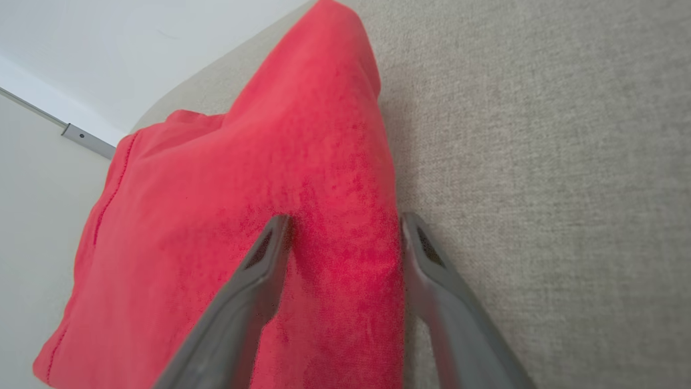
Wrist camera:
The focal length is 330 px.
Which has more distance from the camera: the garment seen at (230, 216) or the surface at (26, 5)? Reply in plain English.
The surface at (26, 5) is farther.
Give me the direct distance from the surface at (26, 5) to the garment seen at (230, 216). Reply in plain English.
About 79.5 cm apart.
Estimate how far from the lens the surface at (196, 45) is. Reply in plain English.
Close to 63.6 cm.
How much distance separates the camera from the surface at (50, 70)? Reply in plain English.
That's 77.1 cm.
